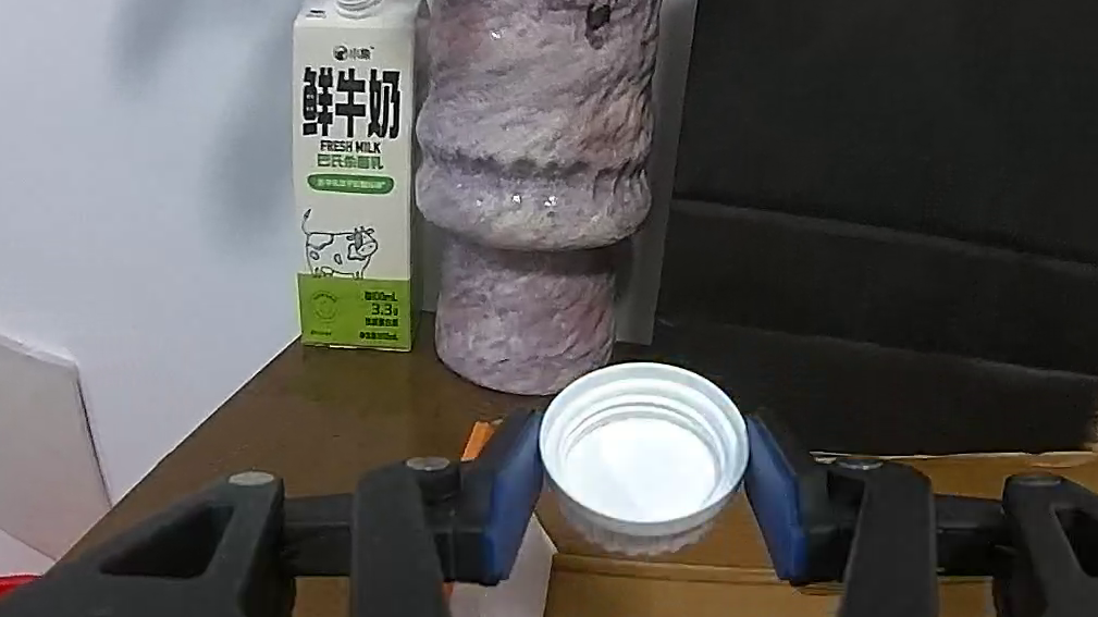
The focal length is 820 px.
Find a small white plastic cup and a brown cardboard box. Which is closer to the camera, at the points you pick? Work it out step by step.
Small white plastic cup: at (645, 457), depth ≈ 13.6 cm
Brown cardboard box: at (726, 612), depth ≈ 30.3 cm
Comparison: 13.6 < 30.3
Closer: small white plastic cup
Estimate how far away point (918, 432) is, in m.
0.43
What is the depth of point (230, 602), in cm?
6.5
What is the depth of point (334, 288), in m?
0.47
